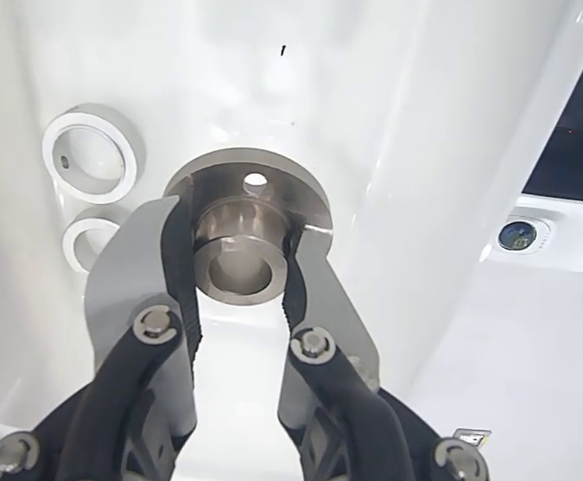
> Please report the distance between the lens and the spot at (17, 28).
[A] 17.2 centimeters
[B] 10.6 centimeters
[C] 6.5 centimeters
A
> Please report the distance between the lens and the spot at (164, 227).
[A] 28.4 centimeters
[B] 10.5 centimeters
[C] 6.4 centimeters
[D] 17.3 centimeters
B
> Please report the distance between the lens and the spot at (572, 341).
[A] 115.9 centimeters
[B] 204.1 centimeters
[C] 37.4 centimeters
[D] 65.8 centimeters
A
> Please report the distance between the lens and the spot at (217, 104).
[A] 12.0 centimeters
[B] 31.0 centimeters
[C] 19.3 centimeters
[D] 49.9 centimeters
C
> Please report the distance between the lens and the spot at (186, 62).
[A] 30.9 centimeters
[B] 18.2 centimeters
B
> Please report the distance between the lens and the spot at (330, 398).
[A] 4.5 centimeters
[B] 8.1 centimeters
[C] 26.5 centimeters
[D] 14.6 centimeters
B
